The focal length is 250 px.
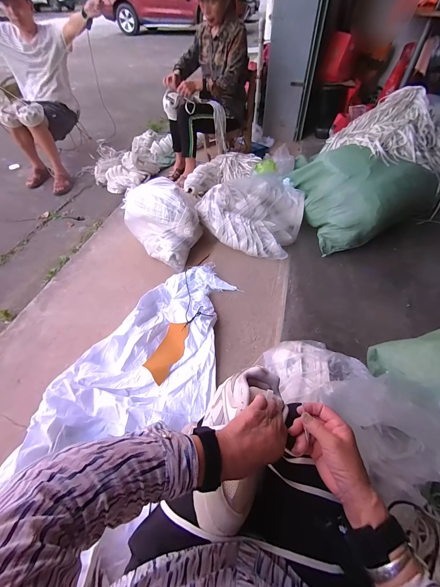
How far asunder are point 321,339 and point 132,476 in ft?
2.90

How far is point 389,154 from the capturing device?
1.12 meters

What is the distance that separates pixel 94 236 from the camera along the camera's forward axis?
5.149 ft

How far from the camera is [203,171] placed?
5.671 ft

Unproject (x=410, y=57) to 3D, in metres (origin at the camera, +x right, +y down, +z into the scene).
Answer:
(1.458, -1.805, 1.860)

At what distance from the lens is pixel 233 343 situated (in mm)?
1006

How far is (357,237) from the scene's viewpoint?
1.18 metres

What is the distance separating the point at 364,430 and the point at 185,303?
739mm

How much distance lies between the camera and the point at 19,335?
112.6 cm

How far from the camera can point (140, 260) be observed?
56.39 inches

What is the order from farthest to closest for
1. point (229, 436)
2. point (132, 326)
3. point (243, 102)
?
1. point (243, 102)
2. point (132, 326)
3. point (229, 436)

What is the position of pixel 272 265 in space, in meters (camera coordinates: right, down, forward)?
(0.267, -0.144, 1.262)

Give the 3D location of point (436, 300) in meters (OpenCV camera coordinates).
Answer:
(0.988, 0.029, 1.146)

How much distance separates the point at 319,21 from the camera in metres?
1.61

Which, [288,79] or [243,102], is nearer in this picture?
[243,102]

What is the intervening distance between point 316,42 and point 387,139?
47.12 inches

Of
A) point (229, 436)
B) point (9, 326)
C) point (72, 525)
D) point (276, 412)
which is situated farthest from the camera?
point (9, 326)

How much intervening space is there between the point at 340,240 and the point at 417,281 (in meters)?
0.45

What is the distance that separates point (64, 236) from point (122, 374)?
1139 mm

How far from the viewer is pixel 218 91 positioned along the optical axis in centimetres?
155.2

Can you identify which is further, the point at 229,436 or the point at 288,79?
the point at 288,79

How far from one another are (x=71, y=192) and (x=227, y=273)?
1.62m
